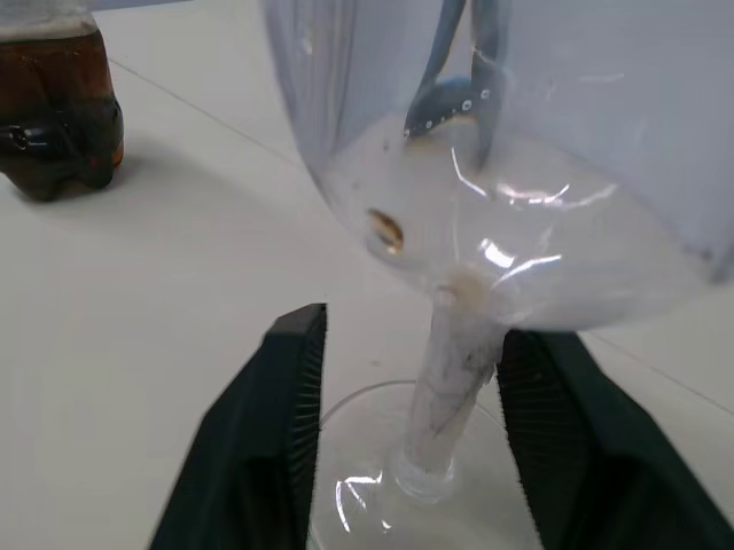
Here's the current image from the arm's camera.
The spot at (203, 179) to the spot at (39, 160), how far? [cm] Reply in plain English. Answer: The real-world distance between the spot at (203, 179) and the spot at (39, 160) is approximately 8 cm.
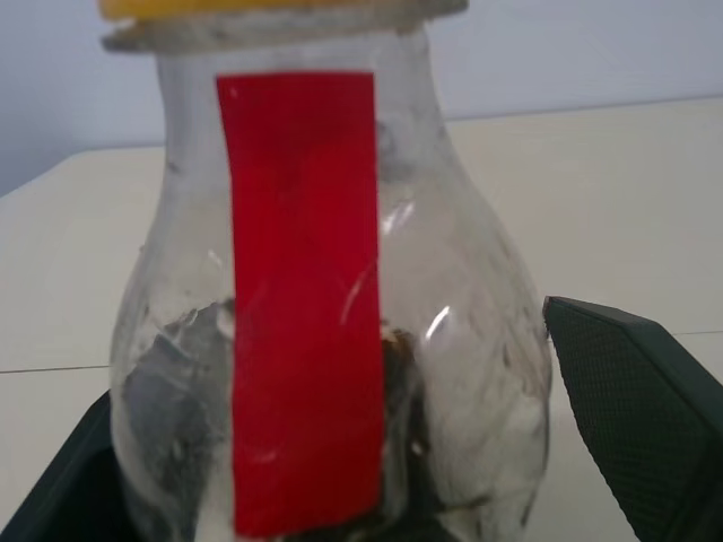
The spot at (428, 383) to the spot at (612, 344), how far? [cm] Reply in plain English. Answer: The real-world distance between the spot at (428, 383) and the spot at (612, 344) is approximately 4 cm.
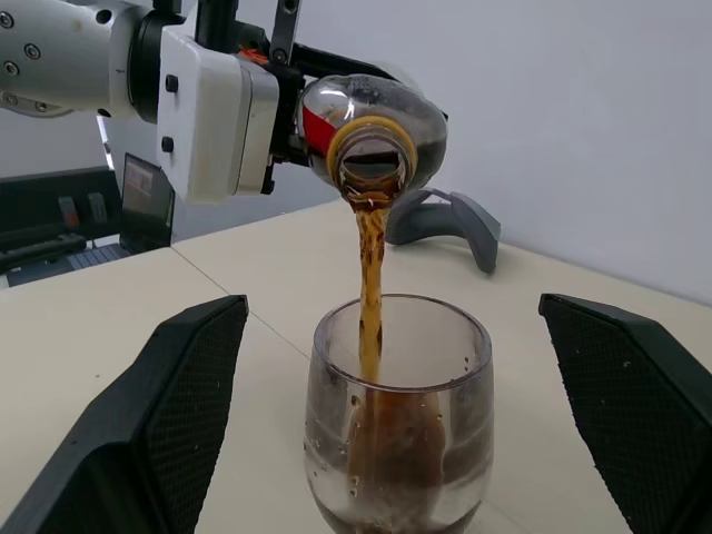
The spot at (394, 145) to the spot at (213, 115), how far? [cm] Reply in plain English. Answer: The real-world distance between the spot at (394, 145) and the spot at (213, 115) is approximately 6 cm.
